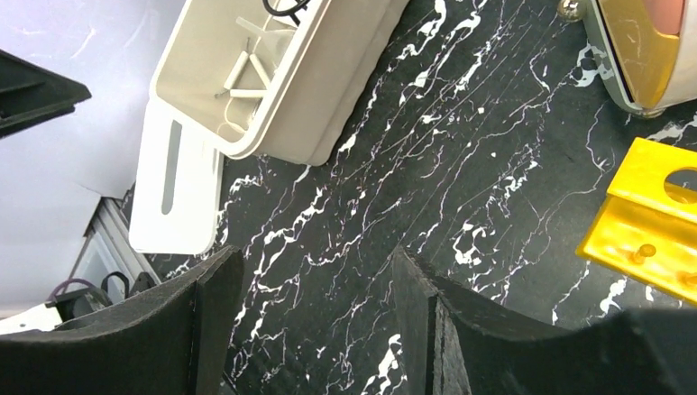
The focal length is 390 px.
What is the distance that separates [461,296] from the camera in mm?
93

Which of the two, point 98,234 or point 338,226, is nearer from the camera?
point 338,226

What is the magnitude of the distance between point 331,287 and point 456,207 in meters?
0.168

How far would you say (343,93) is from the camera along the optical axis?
1.436ft

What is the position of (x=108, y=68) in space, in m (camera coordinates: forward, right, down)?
(0.649, -0.406, -0.219)

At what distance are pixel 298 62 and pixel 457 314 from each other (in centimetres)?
31.4

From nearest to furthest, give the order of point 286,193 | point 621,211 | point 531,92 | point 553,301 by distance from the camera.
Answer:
point 621,211 < point 553,301 < point 531,92 < point 286,193

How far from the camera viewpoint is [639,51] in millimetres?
211

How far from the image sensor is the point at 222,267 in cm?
11.9

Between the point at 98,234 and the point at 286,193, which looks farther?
the point at 98,234

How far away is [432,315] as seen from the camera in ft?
0.294

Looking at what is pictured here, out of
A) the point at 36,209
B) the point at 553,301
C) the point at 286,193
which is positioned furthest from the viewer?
the point at 36,209

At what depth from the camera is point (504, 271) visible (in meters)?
0.356

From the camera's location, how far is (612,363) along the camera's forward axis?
0.123ft

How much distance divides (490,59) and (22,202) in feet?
2.551

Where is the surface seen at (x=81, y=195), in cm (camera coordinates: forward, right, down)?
(73.1, -51.4, -0.4)

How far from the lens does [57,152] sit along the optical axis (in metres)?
0.662

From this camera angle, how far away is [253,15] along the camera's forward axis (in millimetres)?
517

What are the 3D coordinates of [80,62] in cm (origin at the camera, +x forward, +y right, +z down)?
(61.8, -43.3, -21.8)

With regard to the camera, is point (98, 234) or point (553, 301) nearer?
point (553, 301)

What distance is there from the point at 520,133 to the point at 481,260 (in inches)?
4.88

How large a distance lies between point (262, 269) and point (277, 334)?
0.085 m

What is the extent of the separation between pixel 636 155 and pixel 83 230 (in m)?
0.890
